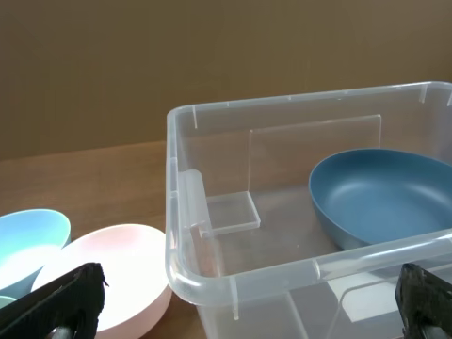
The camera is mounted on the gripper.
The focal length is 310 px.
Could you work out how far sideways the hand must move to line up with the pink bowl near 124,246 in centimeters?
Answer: left: 13 cm
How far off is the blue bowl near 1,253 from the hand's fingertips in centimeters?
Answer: 37 cm
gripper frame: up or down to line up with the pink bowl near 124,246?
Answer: down
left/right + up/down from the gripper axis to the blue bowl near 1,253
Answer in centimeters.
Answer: left: 28 cm, down: 16 cm
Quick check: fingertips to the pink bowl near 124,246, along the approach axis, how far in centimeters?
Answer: 17 cm
